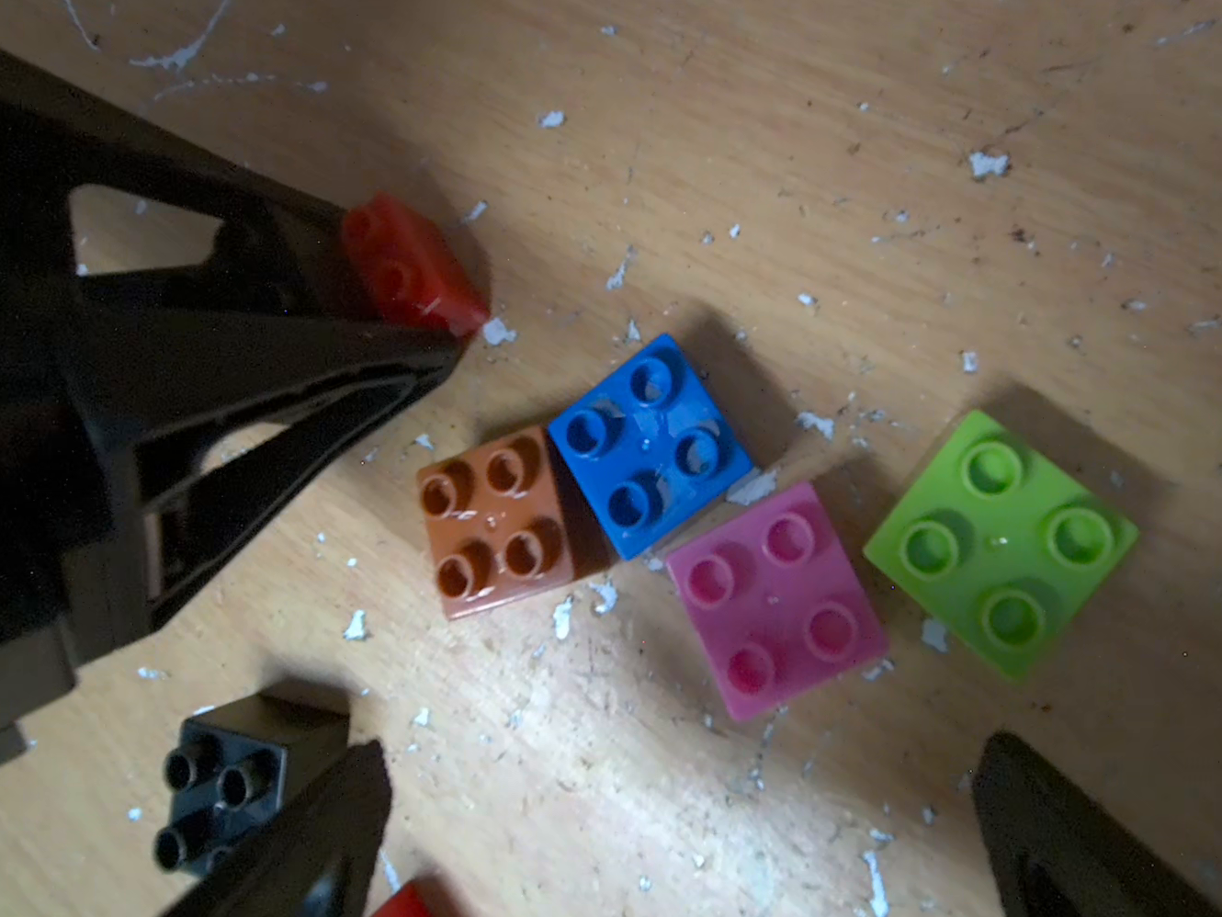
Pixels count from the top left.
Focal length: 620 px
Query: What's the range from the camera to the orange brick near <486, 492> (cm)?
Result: Maybe 13 cm.
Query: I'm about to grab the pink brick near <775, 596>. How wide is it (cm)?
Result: About 3 cm across.
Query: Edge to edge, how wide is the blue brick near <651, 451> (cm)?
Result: Probably around 3 cm.
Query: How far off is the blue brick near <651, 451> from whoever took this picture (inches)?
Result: The depth is 5 in.
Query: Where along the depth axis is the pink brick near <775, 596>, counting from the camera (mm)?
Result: Estimated at 113 mm.
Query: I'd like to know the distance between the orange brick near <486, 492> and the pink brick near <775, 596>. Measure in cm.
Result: Estimated: 6 cm.
